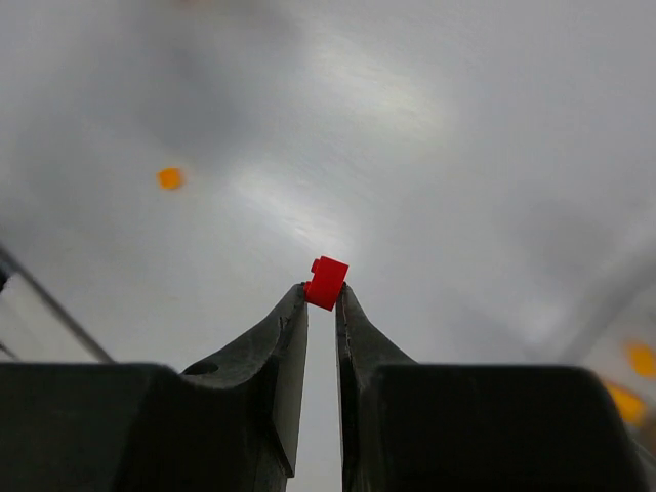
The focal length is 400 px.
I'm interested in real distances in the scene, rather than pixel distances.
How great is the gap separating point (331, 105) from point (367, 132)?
36 mm

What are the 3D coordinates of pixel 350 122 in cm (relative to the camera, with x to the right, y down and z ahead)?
(1.1, -9.3, 30.7)

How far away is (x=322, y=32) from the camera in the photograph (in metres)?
0.305

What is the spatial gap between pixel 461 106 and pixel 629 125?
0.339 feet

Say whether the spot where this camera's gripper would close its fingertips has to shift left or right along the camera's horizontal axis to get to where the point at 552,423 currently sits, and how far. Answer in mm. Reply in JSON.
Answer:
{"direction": "right", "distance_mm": 22}

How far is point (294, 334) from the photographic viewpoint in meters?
0.106

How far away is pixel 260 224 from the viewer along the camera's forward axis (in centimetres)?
34.2

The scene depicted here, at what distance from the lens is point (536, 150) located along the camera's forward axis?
0.878 feet

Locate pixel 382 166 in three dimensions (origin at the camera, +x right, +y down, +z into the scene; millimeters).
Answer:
(35, -58, 303)

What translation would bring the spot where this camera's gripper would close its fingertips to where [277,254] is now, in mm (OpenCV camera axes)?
(-44, -9, 191)

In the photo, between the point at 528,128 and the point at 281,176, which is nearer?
the point at 528,128

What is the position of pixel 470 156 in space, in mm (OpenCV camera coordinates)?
(94, -61, 282)

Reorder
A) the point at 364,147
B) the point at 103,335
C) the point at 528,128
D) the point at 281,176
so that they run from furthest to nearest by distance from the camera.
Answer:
the point at 103,335
the point at 281,176
the point at 364,147
the point at 528,128

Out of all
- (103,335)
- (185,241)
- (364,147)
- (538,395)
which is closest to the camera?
(538,395)

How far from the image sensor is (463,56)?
0.903 feet

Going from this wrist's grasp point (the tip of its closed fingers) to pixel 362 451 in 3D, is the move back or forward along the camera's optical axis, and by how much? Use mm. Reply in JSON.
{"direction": "back", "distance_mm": 99}

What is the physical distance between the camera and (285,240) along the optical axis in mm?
336

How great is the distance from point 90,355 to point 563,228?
46.5cm

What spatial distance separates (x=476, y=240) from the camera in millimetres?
287

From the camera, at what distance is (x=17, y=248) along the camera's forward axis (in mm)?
447

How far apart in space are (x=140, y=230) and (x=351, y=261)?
21.2 centimetres

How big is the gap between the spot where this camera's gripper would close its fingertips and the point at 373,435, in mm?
114

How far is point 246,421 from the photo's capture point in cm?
5.6

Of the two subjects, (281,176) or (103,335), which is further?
(103,335)

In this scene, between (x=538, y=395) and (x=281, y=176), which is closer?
(x=538, y=395)

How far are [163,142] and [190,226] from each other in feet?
0.261

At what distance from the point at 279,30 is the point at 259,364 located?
1.012 feet
